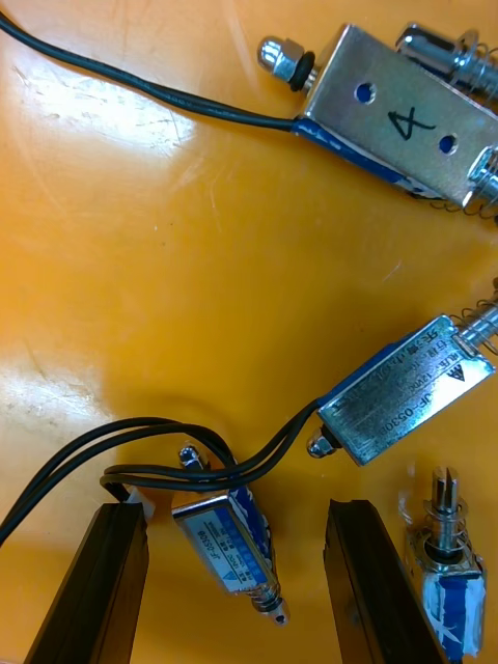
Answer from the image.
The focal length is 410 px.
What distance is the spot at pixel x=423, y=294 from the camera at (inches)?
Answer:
3.3
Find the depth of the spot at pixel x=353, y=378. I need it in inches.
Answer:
3.3
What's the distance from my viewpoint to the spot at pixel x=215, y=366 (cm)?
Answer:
9.1
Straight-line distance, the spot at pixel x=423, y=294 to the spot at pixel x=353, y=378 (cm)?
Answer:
2.3
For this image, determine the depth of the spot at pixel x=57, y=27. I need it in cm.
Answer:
6.8
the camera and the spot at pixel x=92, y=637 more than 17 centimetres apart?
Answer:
no
